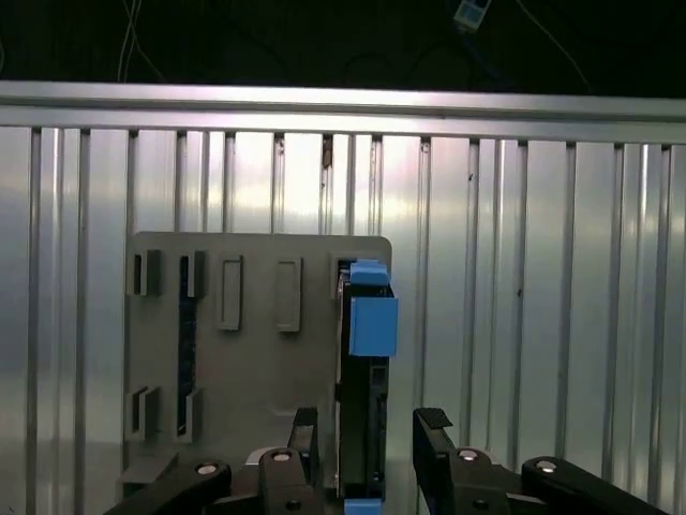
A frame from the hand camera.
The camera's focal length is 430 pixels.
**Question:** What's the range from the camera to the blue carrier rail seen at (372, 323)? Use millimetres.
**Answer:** About 188 millimetres.

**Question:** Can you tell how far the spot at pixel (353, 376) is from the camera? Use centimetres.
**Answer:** It's 19.2 centimetres away.

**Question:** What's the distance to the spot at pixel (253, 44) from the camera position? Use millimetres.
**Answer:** 1173 millimetres from the camera.

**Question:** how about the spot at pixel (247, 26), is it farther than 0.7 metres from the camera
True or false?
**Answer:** true

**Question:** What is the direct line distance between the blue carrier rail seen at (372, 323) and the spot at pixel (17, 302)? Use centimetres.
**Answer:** The distance is about 32.4 centimetres.

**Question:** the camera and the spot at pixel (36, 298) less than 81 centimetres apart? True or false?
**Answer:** true

